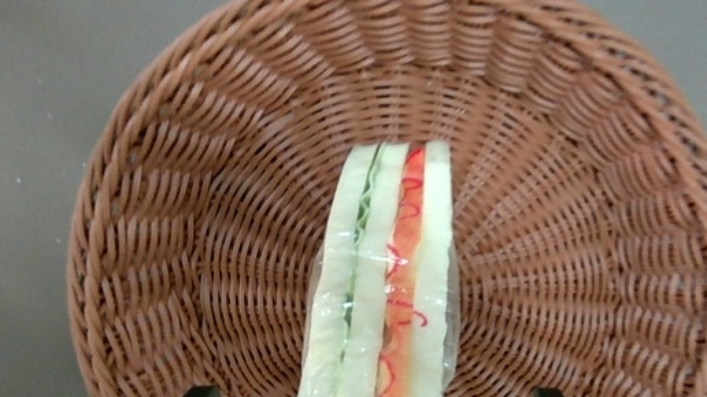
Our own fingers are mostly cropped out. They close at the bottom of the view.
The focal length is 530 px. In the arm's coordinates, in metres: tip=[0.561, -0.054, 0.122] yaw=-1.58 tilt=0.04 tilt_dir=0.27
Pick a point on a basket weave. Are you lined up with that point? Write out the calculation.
Basket weave: pixel (600, 249)
Going straight down, the gripper lands at: (383, 381)
Gap right in the image ≈ 0.104 m
Gap up in the image ≈ 0.025 m
Image right, in the arm's axes = (cos(yaw), sin(yaw)) = (cos(-1.58), sin(-1.58)) = (-0.009, -1.000)
Image up, in the arm's axes = (-sin(yaw), cos(yaw)) = (1.000, -0.009)
Move = gap right × image right + gap up × image up = 0.104 × (-0.009, -1.000) + 0.025 × (1.000, -0.009) = (0.024, -0.104) m
New position = tip + move = (0.561, -0.054) + (0.024, -0.104) = (0.585, -0.158) m
Length of the move = √(0.024² + (-0.104)²) = 0.107 m
Lined up (within 0.02 m)? 0.107 ≥ 0.02, so no
